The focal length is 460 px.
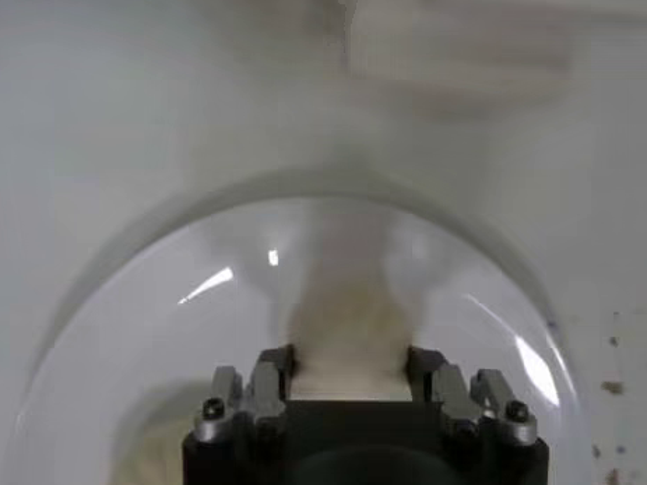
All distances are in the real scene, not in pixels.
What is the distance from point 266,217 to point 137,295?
0.085 meters

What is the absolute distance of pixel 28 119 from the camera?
11.04 inches

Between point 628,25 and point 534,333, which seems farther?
point 628,25

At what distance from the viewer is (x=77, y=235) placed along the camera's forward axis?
278mm

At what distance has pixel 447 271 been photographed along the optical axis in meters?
0.284

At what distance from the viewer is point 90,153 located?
28.3cm

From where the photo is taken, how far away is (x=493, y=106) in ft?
1.018

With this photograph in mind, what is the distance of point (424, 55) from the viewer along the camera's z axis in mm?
308

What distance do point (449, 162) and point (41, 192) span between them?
0.257 metres

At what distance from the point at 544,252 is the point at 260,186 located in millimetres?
194

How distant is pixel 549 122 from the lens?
31.4 cm

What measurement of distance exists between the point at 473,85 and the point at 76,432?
0.327 metres

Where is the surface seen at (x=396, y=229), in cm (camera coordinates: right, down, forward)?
(4.4, -0.8, 28.0)

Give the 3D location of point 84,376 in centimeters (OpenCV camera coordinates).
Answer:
(-13.5, 7.6, 25.7)

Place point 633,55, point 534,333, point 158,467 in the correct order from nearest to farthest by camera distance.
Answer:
point 158,467
point 534,333
point 633,55

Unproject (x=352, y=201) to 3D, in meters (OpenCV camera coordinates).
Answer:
(0.018, -0.024, 0.277)

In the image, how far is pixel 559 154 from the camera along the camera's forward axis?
1.027 feet

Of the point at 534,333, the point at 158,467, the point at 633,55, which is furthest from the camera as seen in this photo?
the point at 633,55

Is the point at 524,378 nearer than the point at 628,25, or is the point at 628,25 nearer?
the point at 524,378

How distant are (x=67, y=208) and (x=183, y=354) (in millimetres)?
113

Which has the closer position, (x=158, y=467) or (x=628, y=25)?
(x=158, y=467)

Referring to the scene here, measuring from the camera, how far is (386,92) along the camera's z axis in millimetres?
303

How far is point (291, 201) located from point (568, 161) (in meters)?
0.195
